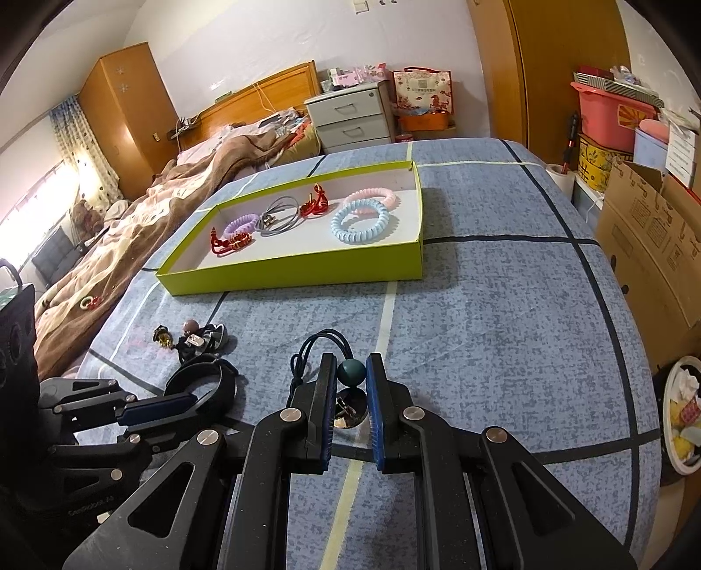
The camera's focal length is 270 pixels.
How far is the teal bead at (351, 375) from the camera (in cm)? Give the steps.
Actual size: about 1.3 cm
Opposite edges: (351, 358), (351, 386)
Size in the image = 386 - 358 = 28 px
Depth = focal length * actual size / size in the image = 270 * 1.3 / 28 = 12.5 cm
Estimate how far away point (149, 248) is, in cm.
60.8
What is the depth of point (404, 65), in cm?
116.9
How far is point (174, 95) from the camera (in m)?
1.56
